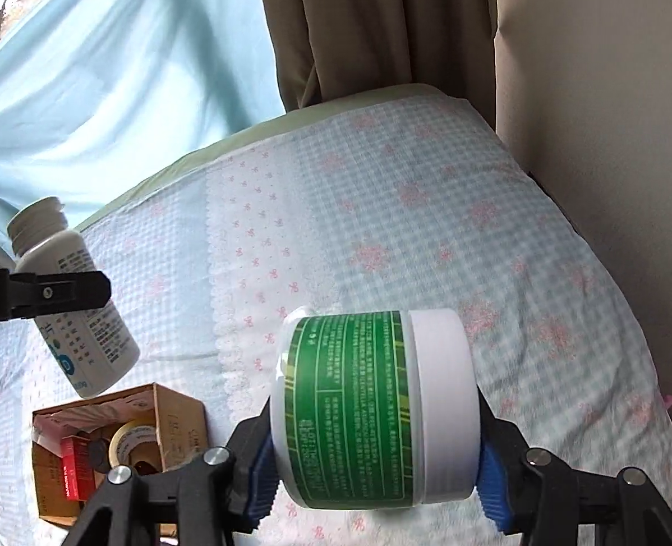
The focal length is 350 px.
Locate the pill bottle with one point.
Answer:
[92,347]

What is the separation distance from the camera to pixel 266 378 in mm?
398

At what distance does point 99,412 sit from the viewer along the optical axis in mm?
358

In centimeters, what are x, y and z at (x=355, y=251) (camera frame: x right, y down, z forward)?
(2.5, -2.8, 45.6)

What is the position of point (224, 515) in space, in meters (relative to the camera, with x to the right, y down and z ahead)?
(-0.027, 0.053, 0.060)

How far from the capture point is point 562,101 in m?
0.472

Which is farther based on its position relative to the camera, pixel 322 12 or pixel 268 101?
pixel 268 101

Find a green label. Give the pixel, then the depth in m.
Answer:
[368, 407], 0.081 m

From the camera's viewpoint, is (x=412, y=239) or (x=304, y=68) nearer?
(x=412, y=239)

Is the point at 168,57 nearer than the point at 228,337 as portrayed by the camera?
No

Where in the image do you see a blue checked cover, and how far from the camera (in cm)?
(431, 232), 44.0 cm

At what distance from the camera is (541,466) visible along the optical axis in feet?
0.205

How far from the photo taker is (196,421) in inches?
14.42

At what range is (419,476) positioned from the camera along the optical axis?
78 millimetres

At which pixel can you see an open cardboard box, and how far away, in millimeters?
(173, 413), 328 millimeters

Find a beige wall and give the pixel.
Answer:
[654, 142]

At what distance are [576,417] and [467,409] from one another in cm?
31.2

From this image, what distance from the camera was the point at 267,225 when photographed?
0.521m

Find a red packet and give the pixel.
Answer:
(75, 472)

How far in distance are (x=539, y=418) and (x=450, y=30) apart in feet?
2.503

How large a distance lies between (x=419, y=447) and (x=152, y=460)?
0.450m

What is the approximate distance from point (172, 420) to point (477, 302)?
1.221ft

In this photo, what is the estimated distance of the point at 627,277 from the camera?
0.440 m
